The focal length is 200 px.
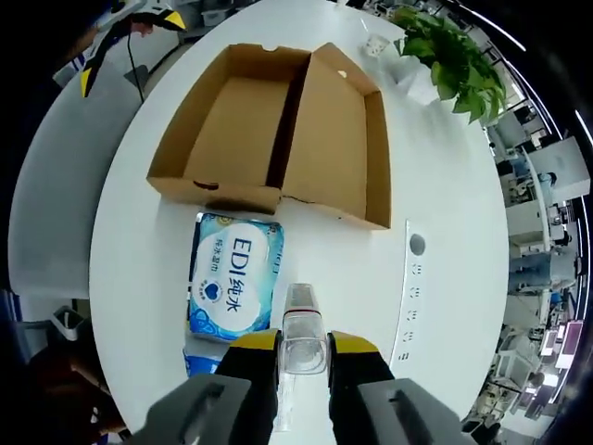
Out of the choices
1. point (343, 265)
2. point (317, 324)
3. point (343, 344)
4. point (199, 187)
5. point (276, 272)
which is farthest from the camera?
point (343, 265)

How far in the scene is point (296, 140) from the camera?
0.19 metres

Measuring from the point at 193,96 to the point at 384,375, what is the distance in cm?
33.6

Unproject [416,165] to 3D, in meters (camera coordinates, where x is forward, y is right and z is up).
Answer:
(0.344, 0.236, 0.158)

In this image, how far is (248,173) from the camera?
10.36 inches

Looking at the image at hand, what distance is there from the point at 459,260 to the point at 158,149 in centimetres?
57.2

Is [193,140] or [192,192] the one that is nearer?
[192,192]

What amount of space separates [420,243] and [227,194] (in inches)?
12.90

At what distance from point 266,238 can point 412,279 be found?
0.27 m

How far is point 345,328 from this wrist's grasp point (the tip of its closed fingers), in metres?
0.17

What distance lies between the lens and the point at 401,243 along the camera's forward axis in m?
0.31

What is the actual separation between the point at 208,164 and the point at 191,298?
192 mm

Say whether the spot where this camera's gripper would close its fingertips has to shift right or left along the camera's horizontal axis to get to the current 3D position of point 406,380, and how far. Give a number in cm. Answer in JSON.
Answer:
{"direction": "right", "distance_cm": 2.8}

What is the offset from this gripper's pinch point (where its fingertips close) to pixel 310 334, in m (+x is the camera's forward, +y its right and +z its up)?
(-0.027, -0.008, 0.003)

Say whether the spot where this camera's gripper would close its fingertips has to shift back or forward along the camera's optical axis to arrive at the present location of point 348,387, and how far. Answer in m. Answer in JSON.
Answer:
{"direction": "back", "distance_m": 0.069}

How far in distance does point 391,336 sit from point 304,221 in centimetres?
24.7

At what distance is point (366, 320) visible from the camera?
280 mm

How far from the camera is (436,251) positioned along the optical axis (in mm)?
329

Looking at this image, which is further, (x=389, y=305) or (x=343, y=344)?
(x=389, y=305)

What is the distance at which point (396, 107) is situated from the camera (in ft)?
1.19

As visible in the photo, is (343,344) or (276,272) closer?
(343,344)

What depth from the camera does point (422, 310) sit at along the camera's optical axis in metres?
0.31

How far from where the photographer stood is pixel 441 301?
0.32 meters

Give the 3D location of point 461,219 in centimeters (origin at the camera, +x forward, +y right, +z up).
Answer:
(36.5, 38.6, 5.1)

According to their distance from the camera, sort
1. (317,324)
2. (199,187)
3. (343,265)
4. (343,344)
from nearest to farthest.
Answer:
(343,344) → (317,324) → (199,187) → (343,265)

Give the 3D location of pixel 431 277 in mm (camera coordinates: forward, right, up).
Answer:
(319, 246, -74)

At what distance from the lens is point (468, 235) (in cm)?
36.6
